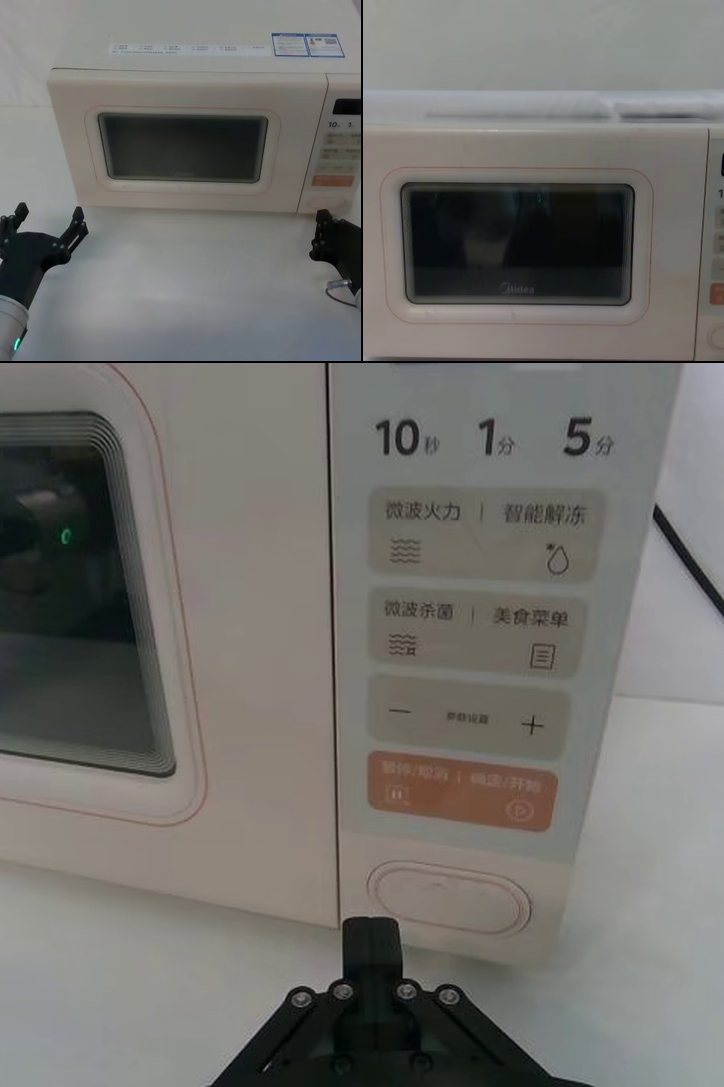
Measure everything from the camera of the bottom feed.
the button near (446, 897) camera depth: 21.2 cm.
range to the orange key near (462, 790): 19.0 cm.
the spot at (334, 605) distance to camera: 17.3 cm.
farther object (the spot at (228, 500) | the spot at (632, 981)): The spot at (632, 981).
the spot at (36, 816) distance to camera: 25.1 cm.
